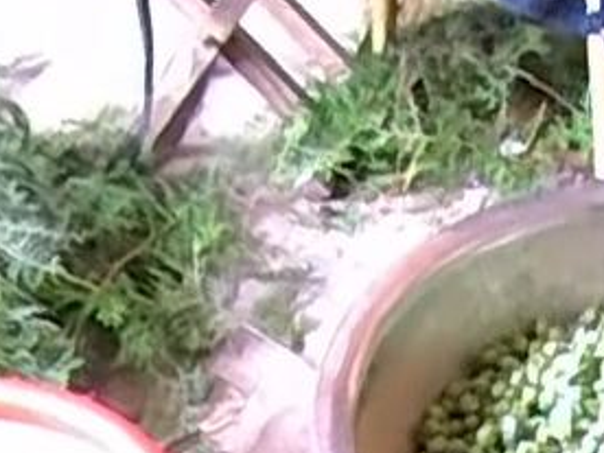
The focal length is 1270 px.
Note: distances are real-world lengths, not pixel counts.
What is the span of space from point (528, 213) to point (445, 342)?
0.377ft

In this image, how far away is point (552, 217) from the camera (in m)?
0.958

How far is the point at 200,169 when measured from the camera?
1262mm

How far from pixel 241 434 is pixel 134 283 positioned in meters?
0.159

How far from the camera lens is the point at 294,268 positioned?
1143mm

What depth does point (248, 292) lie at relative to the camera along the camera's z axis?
111.7 cm

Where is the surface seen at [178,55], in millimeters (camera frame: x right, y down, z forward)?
(-112, -159, 1237)

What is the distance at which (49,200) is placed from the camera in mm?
1077

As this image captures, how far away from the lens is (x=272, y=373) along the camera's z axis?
1.025 meters

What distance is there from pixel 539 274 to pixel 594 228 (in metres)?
0.055

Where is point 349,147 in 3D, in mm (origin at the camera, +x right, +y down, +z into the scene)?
(46, -75, 1227)

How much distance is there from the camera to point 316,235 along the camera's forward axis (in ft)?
3.811

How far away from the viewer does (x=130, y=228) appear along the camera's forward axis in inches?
44.61

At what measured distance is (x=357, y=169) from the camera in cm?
121.6

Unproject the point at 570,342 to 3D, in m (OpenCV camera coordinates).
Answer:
(0.195, 0.085, 0.911)

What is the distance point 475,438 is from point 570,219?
0.195 meters
